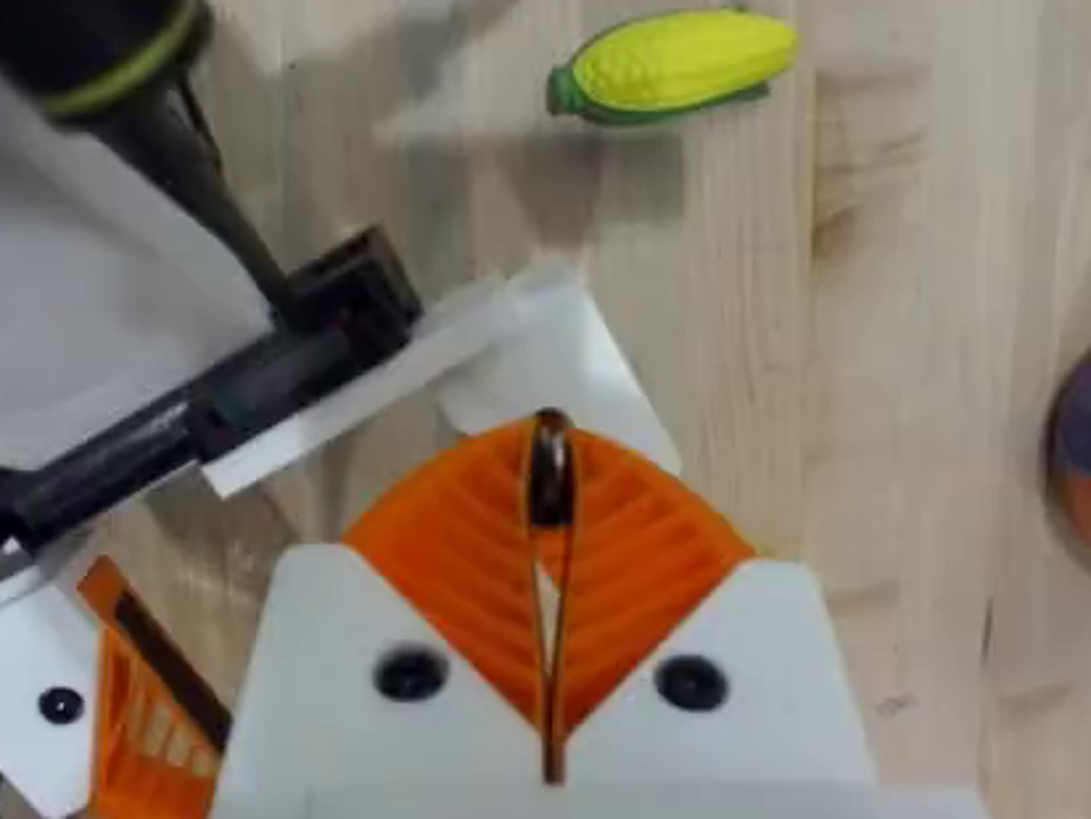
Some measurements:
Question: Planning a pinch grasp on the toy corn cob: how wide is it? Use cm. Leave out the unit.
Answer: 3.5

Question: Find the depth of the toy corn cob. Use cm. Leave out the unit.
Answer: 34.1

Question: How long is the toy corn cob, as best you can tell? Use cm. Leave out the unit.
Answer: 9.3

